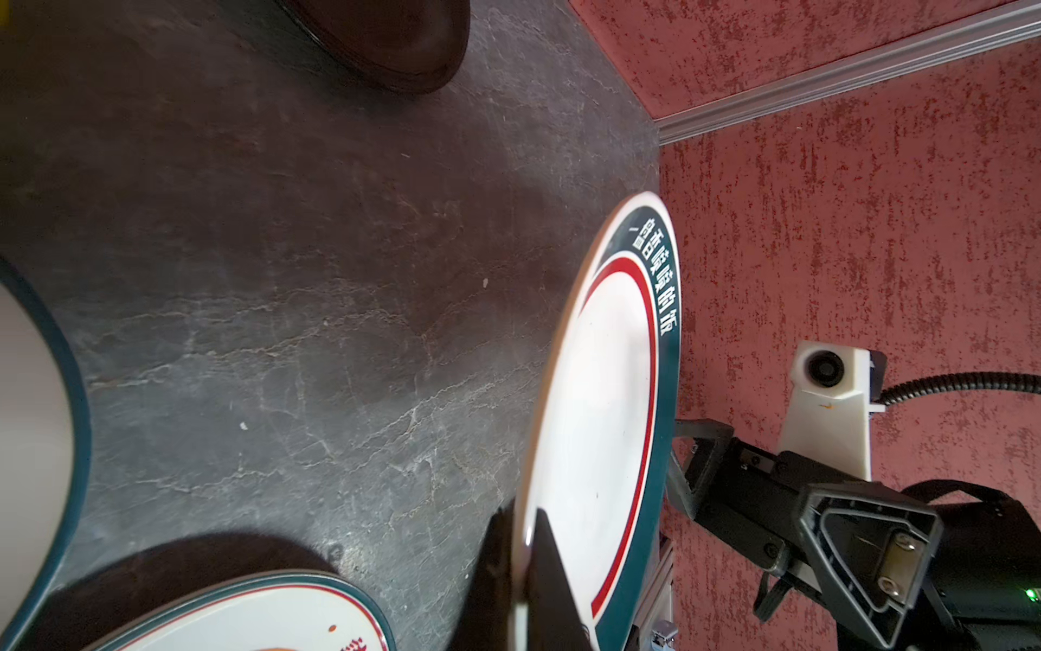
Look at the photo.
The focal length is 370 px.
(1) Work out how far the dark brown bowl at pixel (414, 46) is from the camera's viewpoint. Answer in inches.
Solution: Roughly 8.6 in from the viewpoint.
